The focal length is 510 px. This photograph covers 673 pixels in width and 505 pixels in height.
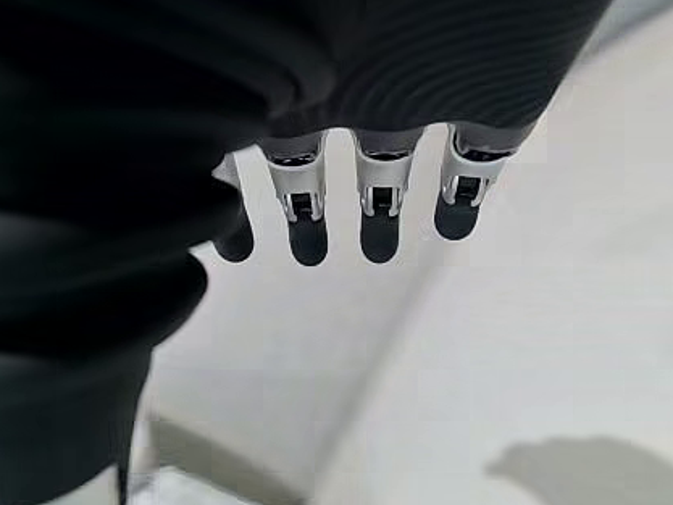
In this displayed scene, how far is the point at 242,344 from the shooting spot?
0.55 meters

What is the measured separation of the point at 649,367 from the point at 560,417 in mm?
63

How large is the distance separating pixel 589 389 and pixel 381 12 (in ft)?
1.10

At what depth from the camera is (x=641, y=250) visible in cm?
37.7

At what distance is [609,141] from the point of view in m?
0.49

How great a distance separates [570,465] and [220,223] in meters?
0.32

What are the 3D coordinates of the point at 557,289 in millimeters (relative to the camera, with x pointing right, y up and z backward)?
(179, -30, -411)

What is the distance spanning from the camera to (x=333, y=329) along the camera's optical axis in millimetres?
576

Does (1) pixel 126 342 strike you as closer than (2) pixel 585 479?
Yes

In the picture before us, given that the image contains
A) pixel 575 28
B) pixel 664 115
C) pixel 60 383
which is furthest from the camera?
pixel 664 115

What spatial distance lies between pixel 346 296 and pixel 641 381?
32.2cm

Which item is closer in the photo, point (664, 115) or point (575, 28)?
point (575, 28)

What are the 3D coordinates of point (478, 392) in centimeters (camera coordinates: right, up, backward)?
(11.3, -11.2, -40.3)

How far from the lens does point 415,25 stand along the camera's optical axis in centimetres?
6.8

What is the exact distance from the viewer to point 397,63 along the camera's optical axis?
0.08 meters

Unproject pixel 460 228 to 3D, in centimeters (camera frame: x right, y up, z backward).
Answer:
(4.5, 0.9, -18.5)

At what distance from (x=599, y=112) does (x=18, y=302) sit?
0.58 meters

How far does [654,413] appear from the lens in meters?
0.29

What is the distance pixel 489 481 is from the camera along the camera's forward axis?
1.113 feet

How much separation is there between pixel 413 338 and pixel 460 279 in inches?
3.12

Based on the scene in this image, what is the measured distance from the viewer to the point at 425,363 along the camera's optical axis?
1.617 feet

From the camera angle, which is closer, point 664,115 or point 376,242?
point 376,242

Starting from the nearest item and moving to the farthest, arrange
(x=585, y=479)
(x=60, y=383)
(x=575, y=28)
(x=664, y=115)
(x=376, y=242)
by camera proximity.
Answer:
(x=60, y=383) → (x=575, y=28) → (x=376, y=242) → (x=585, y=479) → (x=664, y=115)
